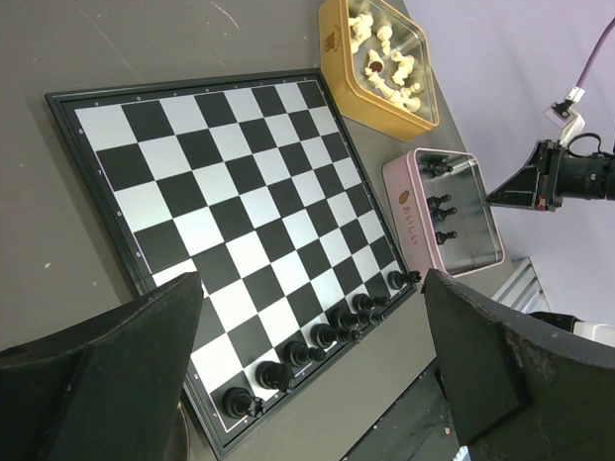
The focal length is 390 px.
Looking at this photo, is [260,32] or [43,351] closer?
[43,351]

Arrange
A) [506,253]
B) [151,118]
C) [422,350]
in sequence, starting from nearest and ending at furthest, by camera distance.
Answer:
[151,118] → [422,350] → [506,253]

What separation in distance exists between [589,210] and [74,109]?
793 mm

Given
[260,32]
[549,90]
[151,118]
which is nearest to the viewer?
[151,118]

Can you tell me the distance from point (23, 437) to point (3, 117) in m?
0.312

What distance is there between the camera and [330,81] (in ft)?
1.665

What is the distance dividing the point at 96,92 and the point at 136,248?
0.133 metres

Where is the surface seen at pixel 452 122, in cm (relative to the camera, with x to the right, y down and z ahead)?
(27.4, -20.6, 73.0)

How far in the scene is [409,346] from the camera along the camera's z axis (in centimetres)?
50.2

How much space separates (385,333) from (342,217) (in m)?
0.157

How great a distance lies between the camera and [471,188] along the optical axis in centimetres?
65.2

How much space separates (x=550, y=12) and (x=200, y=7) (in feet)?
1.872

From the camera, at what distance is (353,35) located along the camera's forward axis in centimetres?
57.7

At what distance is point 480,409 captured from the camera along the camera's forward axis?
0.098m

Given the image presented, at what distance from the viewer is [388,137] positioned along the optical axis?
0.589m

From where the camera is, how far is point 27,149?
0.958 ft

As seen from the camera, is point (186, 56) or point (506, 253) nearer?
point (186, 56)

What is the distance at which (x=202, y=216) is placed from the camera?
1.134 ft

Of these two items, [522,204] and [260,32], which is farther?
[522,204]

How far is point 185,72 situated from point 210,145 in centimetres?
9.2

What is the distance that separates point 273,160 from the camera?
411 mm

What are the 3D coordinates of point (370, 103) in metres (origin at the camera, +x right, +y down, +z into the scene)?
(0.083, -0.166, 0.504)

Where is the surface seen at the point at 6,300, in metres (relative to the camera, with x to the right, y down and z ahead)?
(-0.206, 0.048, 0.263)
